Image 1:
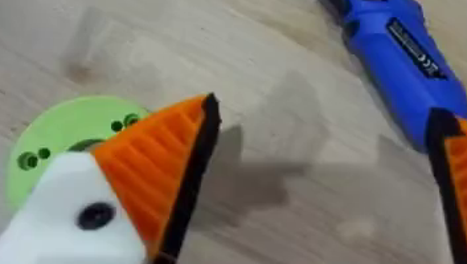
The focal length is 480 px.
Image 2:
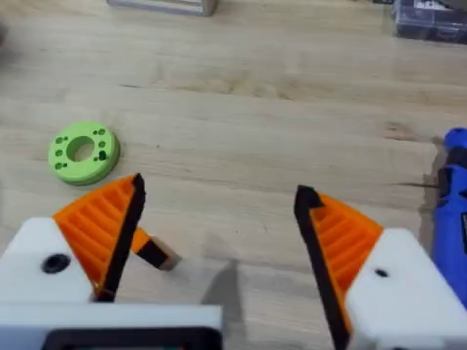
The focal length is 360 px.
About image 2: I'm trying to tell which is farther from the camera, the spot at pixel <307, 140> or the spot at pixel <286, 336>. spot at pixel <307, 140>
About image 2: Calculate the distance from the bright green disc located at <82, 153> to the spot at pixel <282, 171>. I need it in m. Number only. 0.263
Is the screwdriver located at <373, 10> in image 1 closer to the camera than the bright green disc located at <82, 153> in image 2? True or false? True.
